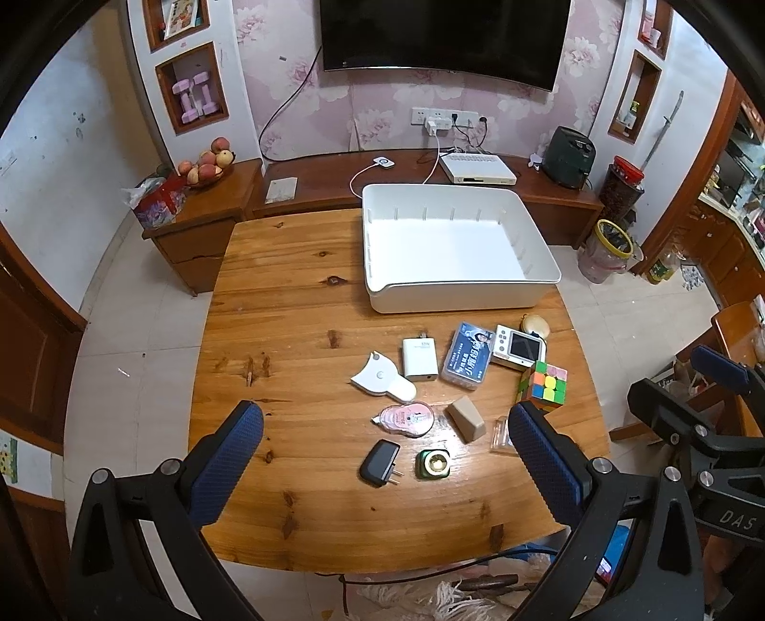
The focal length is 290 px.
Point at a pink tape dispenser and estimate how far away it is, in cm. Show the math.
Position in the image: (412, 419)
Edge pixels: (379, 425), (434, 416)
Span in pixels = √((434 - 379)² + (425 - 416)²) = 56 px
Real span ≈ 7.1 cm
Depth = focal length · real span / span in pixels = 290 · 7.1 / 56 = 36.8 cm
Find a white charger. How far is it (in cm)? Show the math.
Position in the image: (420, 363)
Edge pixels: (418, 337), (422, 380)
Span in pixels = √((422 - 418)² + (380 - 337)²) = 43 px
Real span ≈ 5.9 cm
Depth = focal length · real span / span in pixels = 290 · 5.9 / 43 = 39.8 cm
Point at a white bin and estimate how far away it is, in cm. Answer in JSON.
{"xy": [439, 246], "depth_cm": 53.2}
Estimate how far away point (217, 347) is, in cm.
41.7
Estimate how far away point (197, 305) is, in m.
1.22
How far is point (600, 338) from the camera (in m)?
1.16
